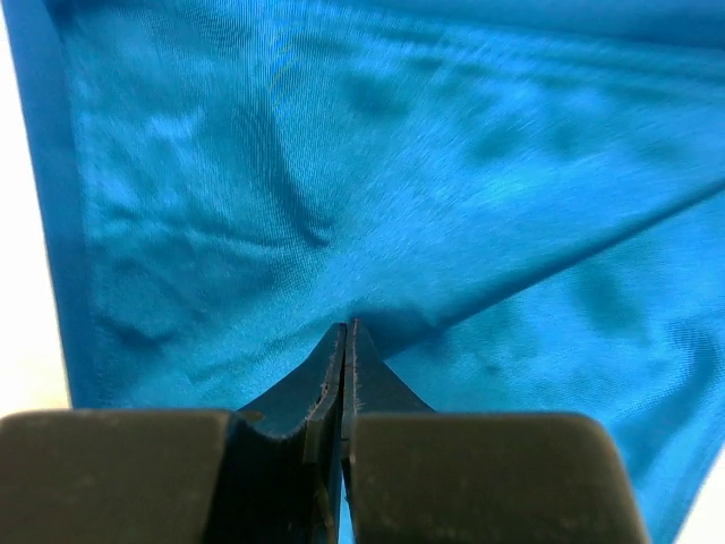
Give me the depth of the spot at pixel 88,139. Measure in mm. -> 157 mm, roughly.
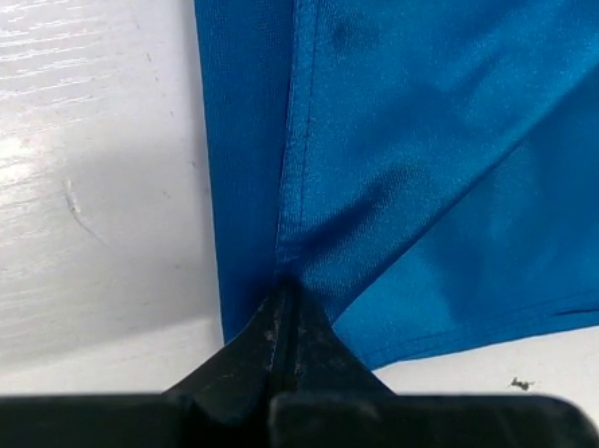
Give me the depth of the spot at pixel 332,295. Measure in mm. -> 161 mm, roughly.
